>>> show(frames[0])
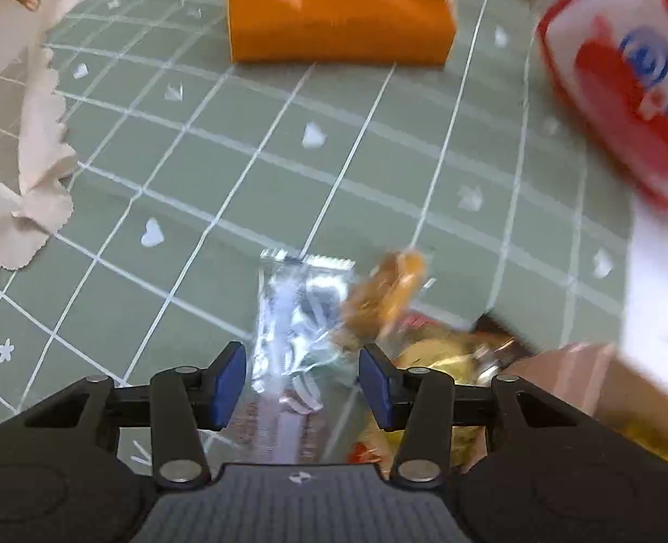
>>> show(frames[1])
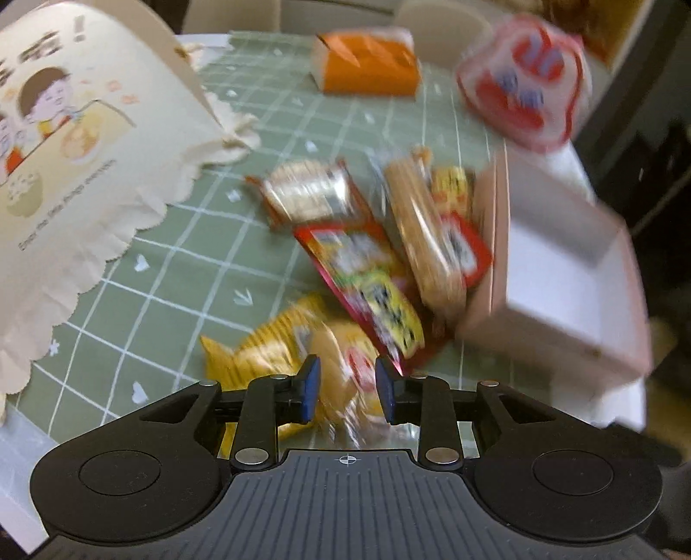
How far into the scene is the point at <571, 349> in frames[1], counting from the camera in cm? 20.2 cm.
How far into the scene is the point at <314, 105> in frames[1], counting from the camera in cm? 38.3 cm.
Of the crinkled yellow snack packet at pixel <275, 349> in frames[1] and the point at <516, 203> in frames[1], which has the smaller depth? The crinkled yellow snack packet at pixel <275, 349> in frames[1].
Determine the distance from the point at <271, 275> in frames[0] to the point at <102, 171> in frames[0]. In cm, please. 12.5 cm.
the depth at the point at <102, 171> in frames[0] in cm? 20.8 cm.
